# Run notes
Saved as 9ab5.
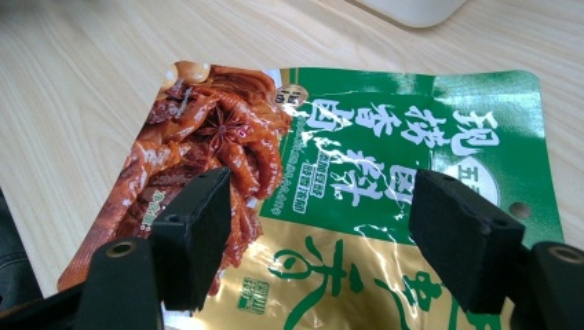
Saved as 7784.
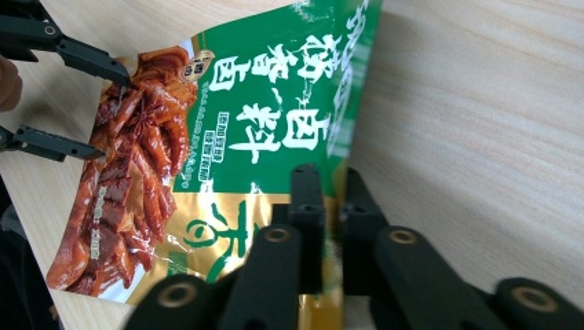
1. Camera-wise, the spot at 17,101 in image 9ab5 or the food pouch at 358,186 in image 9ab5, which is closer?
food pouch at 358,186 in image 9ab5
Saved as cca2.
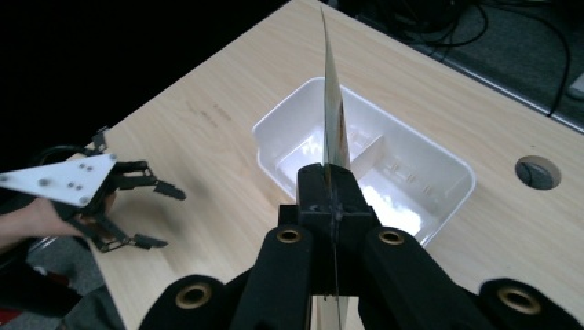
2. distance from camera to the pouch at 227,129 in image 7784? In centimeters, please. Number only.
15.1
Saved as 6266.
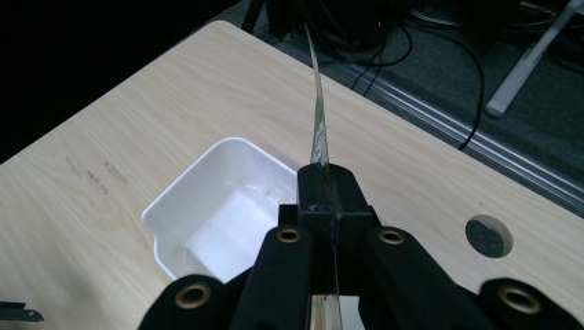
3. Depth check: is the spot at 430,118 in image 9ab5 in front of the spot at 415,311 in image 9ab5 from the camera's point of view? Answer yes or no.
no
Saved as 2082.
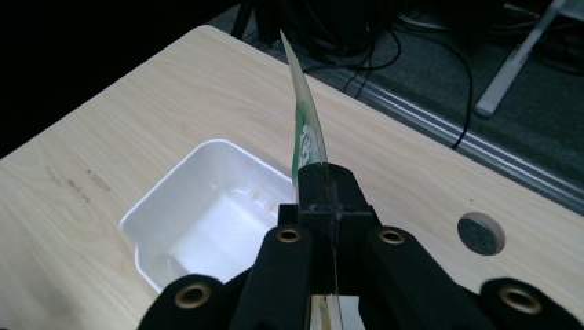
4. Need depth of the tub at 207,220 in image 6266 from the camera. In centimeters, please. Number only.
35.0
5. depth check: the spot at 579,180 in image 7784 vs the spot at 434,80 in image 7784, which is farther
spot at 434,80 in image 7784
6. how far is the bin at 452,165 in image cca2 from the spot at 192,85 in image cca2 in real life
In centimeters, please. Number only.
46.5
